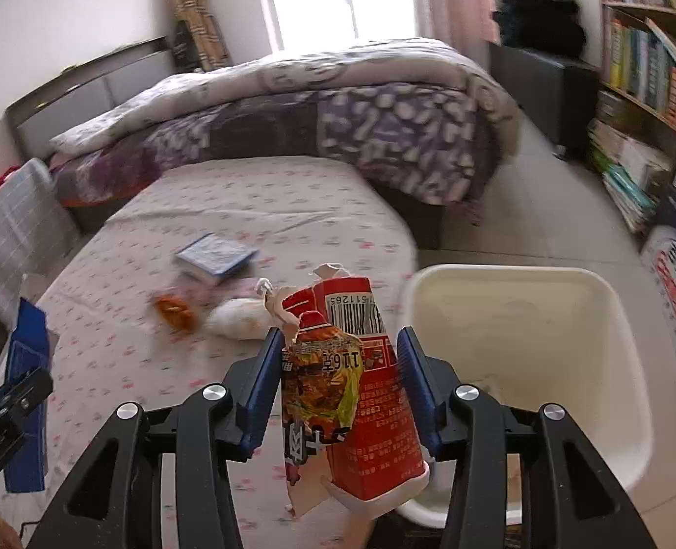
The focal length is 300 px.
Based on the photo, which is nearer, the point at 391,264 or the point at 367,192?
the point at 391,264

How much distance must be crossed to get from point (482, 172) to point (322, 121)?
0.303m

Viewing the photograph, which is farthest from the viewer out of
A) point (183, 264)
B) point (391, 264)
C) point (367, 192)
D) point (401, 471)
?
point (367, 192)

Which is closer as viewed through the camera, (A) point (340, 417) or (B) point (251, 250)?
(A) point (340, 417)

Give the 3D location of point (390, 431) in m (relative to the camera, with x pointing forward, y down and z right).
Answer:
(0.094, 0.055, 0.018)

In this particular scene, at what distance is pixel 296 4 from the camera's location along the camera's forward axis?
1765 millimetres

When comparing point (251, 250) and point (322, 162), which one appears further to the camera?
point (322, 162)

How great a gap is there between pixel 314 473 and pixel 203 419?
5.2 centimetres

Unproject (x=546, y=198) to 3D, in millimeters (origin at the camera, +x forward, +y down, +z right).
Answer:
(733, -223, 629)

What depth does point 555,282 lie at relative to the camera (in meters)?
0.247

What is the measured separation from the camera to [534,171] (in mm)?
842

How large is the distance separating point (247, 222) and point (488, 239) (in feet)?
1.834

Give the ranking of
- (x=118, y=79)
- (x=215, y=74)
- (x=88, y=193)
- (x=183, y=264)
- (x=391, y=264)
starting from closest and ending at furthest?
(x=391, y=264) < (x=183, y=264) < (x=215, y=74) < (x=88, y=193) < (x=118, y=79)

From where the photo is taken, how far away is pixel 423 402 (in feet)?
0.254

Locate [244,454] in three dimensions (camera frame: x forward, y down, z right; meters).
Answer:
(0.063, 0.045, -0.023)

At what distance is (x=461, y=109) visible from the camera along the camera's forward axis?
430 millimetres

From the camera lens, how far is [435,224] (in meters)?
0.632

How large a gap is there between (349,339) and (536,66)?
4.594 feet

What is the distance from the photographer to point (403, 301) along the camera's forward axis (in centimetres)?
25.5

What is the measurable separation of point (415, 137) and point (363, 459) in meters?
0.465

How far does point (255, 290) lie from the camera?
10.87 inches

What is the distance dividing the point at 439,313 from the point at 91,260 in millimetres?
558

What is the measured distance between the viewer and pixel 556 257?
580 mm
